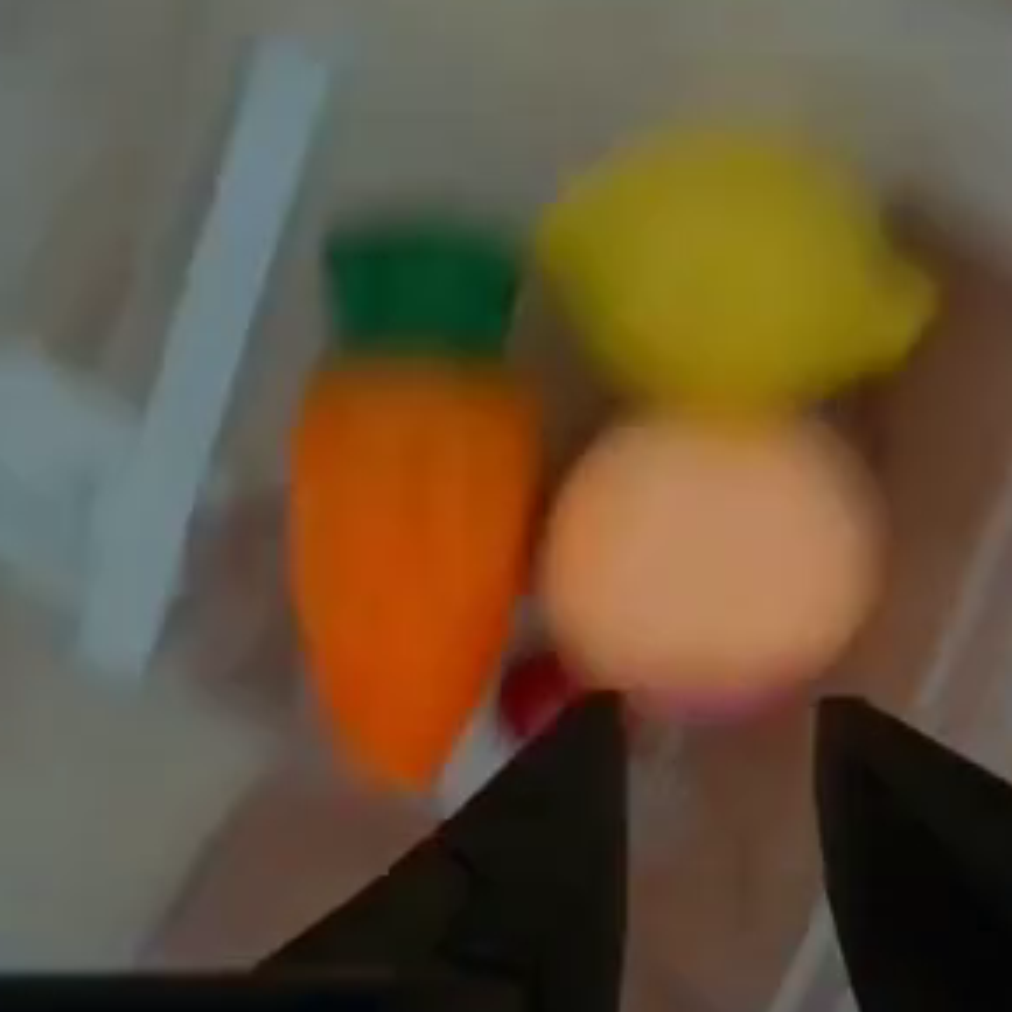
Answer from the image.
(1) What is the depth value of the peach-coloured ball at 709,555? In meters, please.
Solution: I'd estimate 0.172 m.
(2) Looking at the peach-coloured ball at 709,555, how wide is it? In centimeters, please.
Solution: Around 5.4 cm across.
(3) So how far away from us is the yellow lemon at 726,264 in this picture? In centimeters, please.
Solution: Around 16.7 cm.
